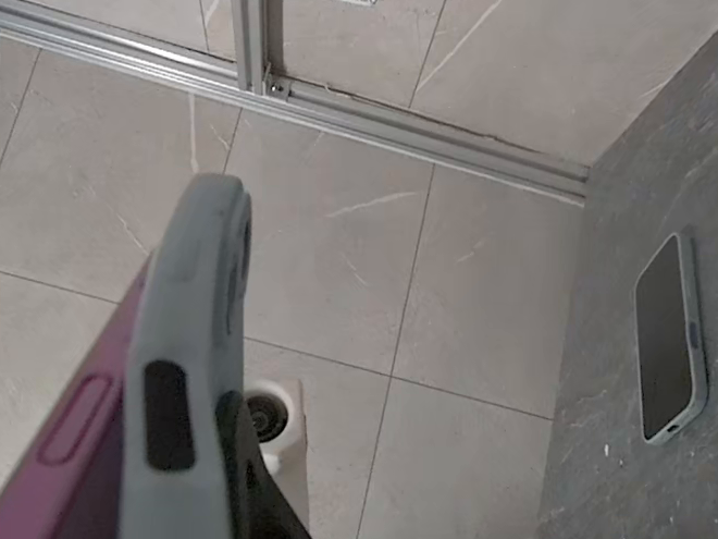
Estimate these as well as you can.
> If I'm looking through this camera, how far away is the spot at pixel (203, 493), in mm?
77
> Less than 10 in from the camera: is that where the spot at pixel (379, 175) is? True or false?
False.
